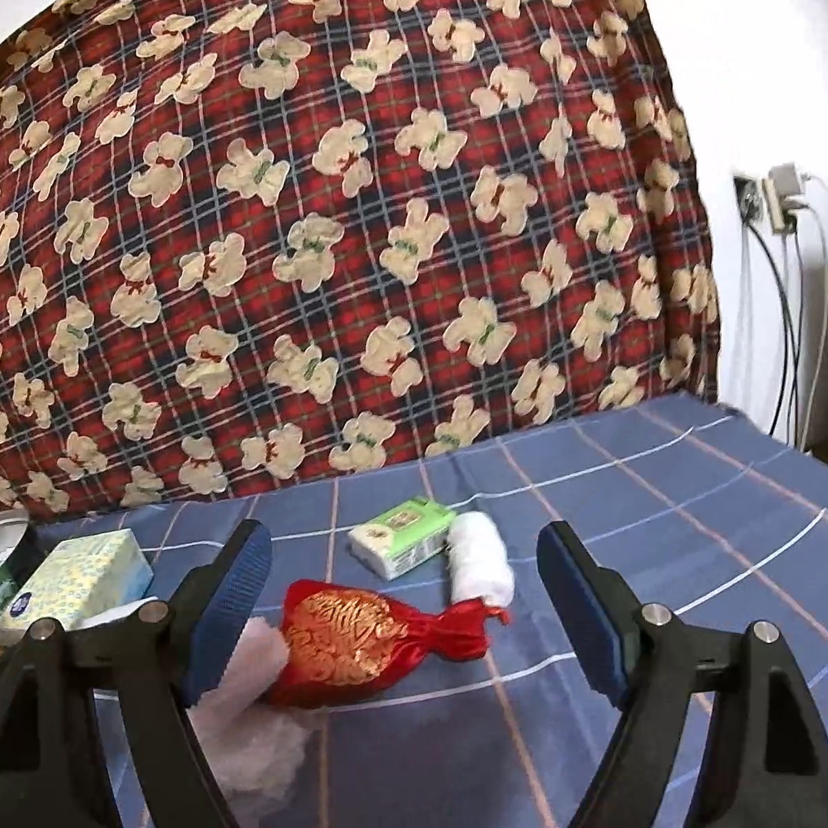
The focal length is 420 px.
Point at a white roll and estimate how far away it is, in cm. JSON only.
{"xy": [483, 574], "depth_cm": 22.7}
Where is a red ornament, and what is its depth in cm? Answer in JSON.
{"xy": [353, 642], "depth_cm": 19.1}
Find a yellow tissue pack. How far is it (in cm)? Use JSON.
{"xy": [93, 574], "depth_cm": 23.0}
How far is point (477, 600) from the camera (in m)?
0.21
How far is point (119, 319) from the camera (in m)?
0.36
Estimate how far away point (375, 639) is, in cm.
19.3
